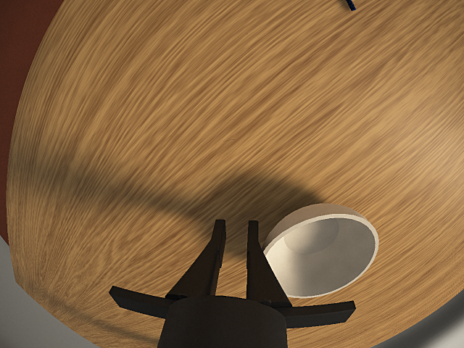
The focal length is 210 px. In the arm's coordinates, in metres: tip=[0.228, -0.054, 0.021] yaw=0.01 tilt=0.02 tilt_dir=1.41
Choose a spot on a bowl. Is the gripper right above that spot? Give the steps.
Bowl: at (320, 249)
Going straight down, the gripper lands at: (238, 215)
Offset right in the picture ≈ 0.074 m
Offset up in the picture ≈ -0.035 m
Picture right, in the arm's axes = (cos(yaw), sin(yaw)) = (cos(0.01), sin(0.01)) = (1.000, 0.010)
Picture up, in the arm's axes = (-sin(yaw), cos(yaw)) = (-0.010, 1.000)
Move = offset right * picture right + offset up * picture up = 0.074 * (1.000, 0.010) + (-0.035) * (-0.010, 1.000) = (0.074, -0.034) m
New position = tip + move = (0.228, -0.054) + (0.074, -0.034) = (0.302, -0.088) m
Distance to move = sqrt(0.074^2 + (-0.034)^2) = 0.081 m
Lined up (within 0.02 m)? 0.081 >= 0.02, so no
